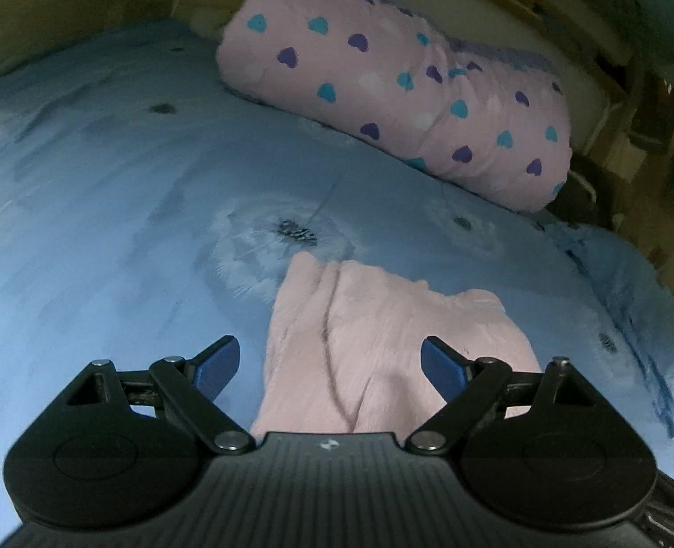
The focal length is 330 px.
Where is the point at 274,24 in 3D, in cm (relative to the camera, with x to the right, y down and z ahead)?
(-12.0, -48.5, 50.9)

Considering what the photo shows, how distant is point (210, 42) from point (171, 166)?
1.017 m

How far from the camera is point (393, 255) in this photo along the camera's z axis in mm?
398

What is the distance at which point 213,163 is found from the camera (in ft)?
1.334

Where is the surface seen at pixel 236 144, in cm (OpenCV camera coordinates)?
(-15.5, -19.9, 47.1)

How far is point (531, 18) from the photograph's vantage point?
0.758 metres

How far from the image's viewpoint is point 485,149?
0.612m

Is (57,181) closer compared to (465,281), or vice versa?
(57,181)

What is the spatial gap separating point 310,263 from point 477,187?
0.555 meters

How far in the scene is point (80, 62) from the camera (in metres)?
0.513

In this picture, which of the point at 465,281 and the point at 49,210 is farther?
the point at 465,281

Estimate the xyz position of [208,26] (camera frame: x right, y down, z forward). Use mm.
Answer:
(-495, -955, 954)

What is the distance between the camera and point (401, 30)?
55.1cm

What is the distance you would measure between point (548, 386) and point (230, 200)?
35.3cm

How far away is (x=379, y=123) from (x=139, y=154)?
0.448 m

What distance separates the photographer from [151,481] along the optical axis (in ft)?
0.144

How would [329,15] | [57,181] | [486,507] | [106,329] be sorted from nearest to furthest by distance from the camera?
1. [486,507]
2. [106,329]
3. [57,181]
4. [329,15]

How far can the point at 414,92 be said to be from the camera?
57.1 centimetres

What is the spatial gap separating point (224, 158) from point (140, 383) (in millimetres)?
403

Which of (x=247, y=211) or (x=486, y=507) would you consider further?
(x=247, y=211)

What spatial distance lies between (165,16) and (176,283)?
50.45 inches

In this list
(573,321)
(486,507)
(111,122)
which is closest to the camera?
(486,507)

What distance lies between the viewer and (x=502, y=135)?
1.947 ft
